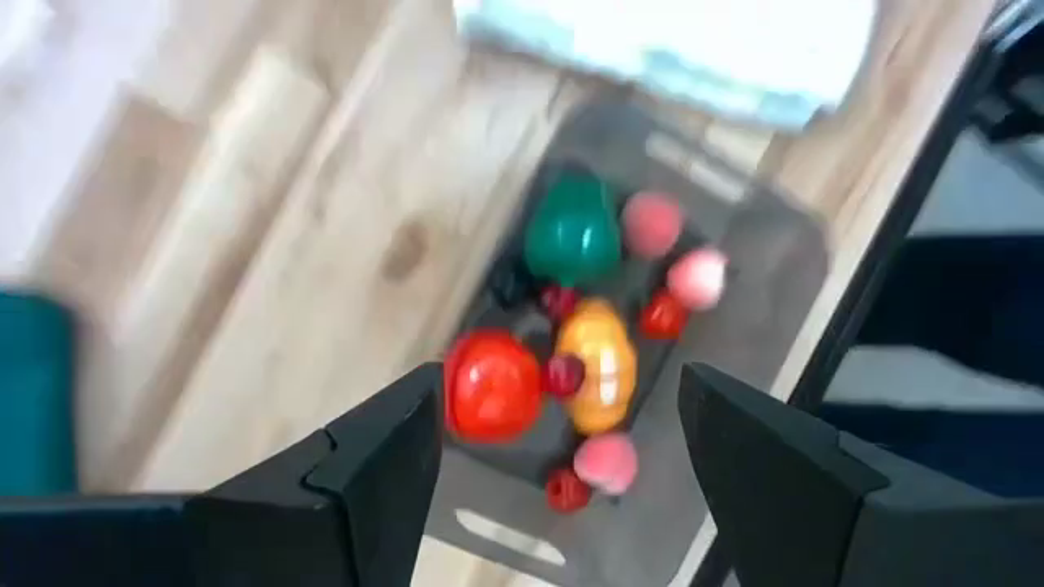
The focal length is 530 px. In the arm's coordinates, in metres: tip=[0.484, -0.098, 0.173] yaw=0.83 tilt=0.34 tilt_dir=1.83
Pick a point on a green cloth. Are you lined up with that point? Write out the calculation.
Green cloth: at (38, 341)
Going straight down, the gripper lands at: (482, 312)
Error right in the picture ≈ -0.207 m
Error up in the picture ≈ -0.008 m
Picture right, in the arm's axes = (cos(yaw), sin(yaw)) = (cos(0.83), sin(0.83)) = (0.675, 0.738)
Picture up, in the arm's axes = (-sin(yaw), cos(yaw)) = (-0.738, 0.675)
Move = error right × picture right + error up × picture up = -0.207 × (0.675, 0.738) + (-0.008) × (-0.738, 0.675) = (-0.134, -0.158) m
Target = tip + move = (0.484, -0.098) + (-0.134, -0.158) = (0.350, -0.256) m
Length of the move = √((-0.134)² + (-0.158)²) = 0.207 m
Lined up (within 0.02 m)? 0.207 ≥ 0.02, so no
